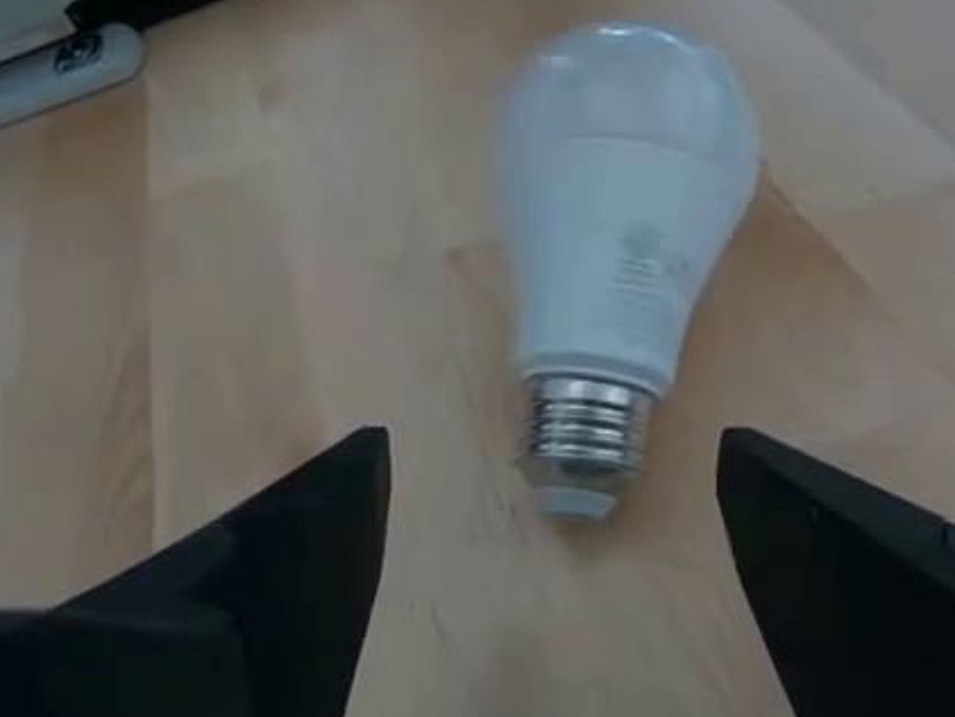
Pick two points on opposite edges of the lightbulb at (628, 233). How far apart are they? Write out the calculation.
Real span ≈ 9.6 cm
Edge pixels: (628, 23), (628, 482)
Apparent span = 482 - 23 = 459 px
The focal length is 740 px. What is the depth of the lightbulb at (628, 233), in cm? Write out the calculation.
Distance = focal length × real span / apparent span = 740 × 9.6 / 459 = 15.5 cm
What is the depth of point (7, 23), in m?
0.275
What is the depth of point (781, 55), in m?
0.221
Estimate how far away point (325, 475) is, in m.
0.087
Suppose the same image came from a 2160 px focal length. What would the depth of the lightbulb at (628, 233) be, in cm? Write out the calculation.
Distance = focal length × real span / apparent span = 2160 × 9.6 / 459 = 45.2 cm
